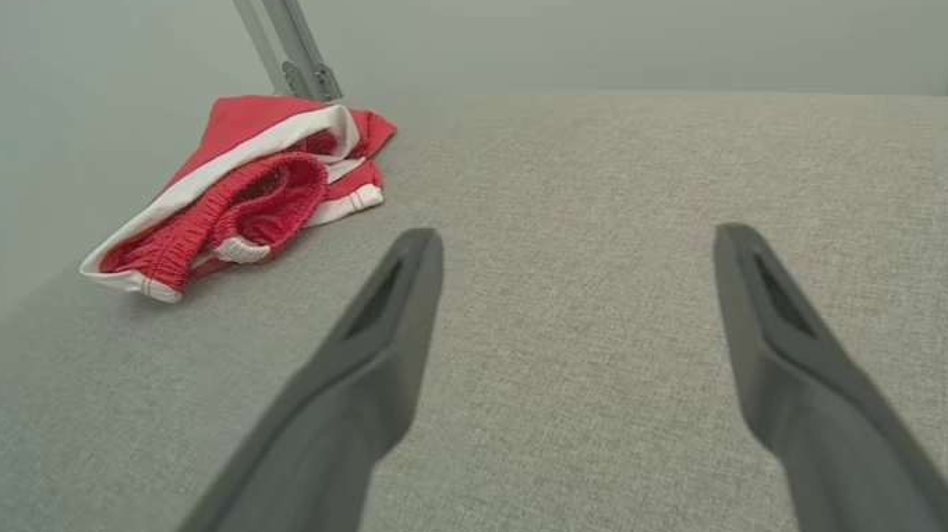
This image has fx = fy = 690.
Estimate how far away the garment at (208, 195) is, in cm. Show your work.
Physical span ~ 21.0 cm
Opposite edges: (87, 256), (374, 113)
Span in the image = sqrt((374 - 87)**2 + (256 - 113)**2) = 321 px
Distance from the camera = focal length * physical span / span in the image = 690 * 21.0 / 321 = 45.1 cm
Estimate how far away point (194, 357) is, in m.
0.364
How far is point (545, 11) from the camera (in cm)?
91.7
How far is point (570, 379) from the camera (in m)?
0.288
